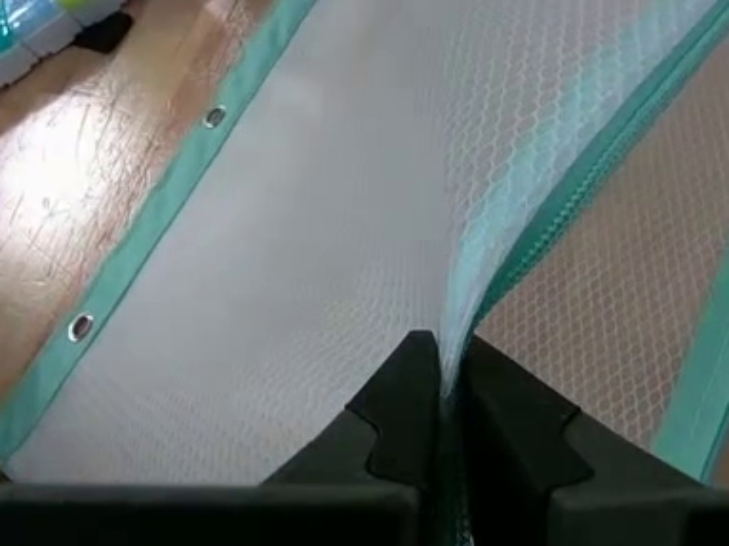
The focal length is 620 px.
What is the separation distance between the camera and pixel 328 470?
60 millimetres

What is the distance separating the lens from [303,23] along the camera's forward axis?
29.7 cm

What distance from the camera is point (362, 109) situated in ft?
0.86

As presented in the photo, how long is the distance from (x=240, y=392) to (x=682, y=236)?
0.532 feet

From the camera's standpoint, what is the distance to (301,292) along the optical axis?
23.7cm

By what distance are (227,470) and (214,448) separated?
1.1cm

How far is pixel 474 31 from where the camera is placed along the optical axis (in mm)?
262

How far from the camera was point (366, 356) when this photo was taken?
217mm

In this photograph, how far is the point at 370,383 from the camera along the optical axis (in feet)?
0.27

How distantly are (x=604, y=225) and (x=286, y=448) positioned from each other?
0.13 meters

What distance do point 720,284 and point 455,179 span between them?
9.7 centimetres

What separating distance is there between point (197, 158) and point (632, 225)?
0.19 m

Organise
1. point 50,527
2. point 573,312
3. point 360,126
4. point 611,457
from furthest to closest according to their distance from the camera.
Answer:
point 360,126
point 573,312
point 611,457
point 50,527

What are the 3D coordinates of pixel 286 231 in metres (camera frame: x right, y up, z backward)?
(-0.031, 0.017, -0.250)

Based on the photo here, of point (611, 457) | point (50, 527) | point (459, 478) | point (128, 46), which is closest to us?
point (50, 527)

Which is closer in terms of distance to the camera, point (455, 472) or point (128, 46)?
point (455, 472)

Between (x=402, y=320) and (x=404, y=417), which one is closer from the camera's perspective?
(x=404, y=417)

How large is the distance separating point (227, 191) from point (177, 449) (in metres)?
0.11

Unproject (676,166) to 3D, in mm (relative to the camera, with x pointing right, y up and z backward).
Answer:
(107, 36, -205)

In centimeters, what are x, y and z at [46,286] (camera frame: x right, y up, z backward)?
(-14.8, -0.6, -29.1)

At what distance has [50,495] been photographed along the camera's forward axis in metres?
0.04

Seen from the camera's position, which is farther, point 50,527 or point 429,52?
point 429,52

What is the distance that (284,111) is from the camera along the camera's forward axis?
27.8 centimetres
